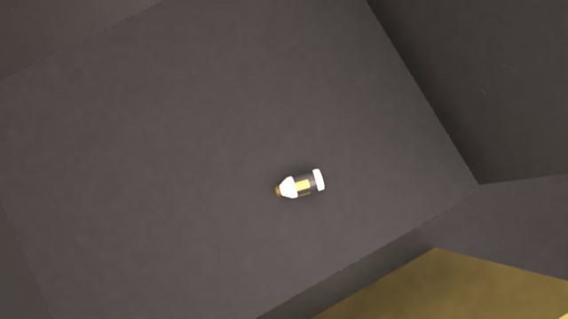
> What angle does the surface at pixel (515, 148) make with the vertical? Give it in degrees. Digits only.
0
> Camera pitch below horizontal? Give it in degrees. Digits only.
82
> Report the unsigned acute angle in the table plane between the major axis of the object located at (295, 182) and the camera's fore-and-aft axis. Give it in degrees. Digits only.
74
